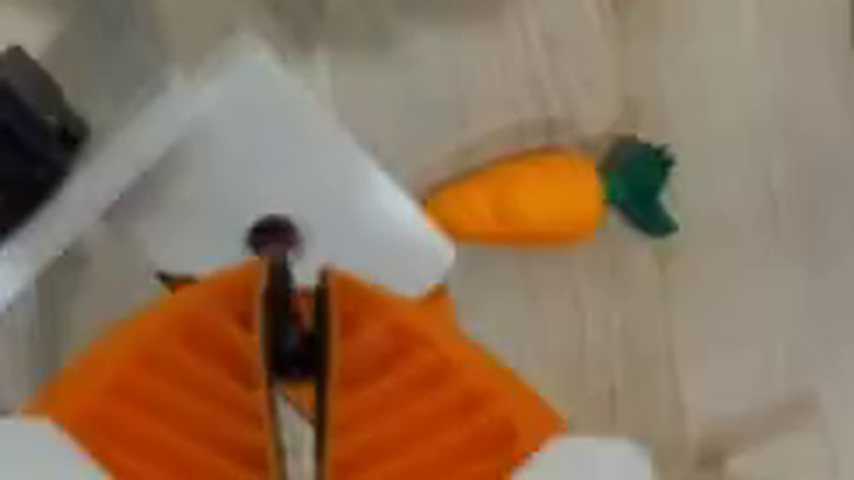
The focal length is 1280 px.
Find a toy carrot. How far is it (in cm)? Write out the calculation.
Position in the image: (544, 197)
Edge pixels: (547, 151), (553, 242)
Size in the image = sqrt((553 - 547)^2 + (242 - 151)^2) = 91 px
Real size ≈ 2.8 cm
Distance from the camera = focal length * real size / size in the image = 1280 * 2.8 / 91 = 39.4 cm
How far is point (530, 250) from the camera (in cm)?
41.4
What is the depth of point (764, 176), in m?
0.42
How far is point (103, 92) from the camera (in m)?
0.39
